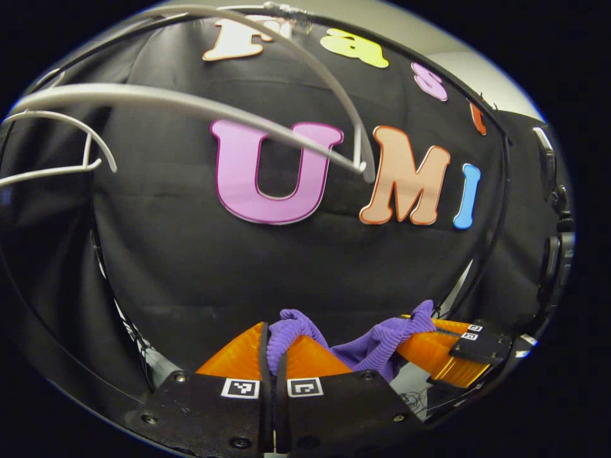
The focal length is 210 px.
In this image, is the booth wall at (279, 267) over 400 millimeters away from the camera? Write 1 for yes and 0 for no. 1
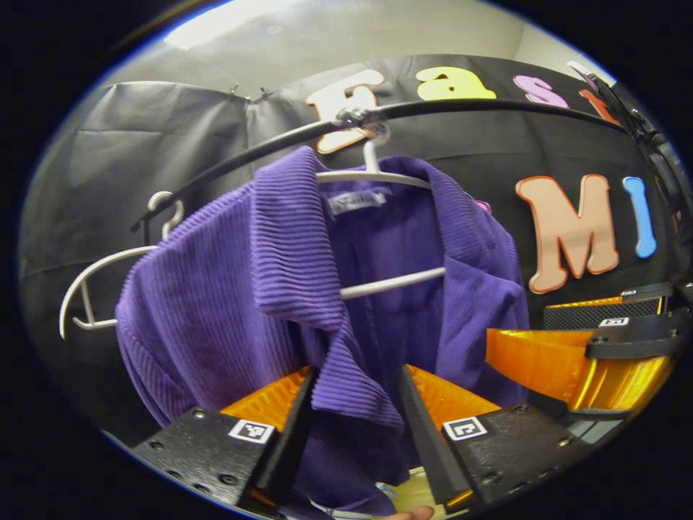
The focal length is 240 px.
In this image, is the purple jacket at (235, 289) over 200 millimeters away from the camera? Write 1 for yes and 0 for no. 0
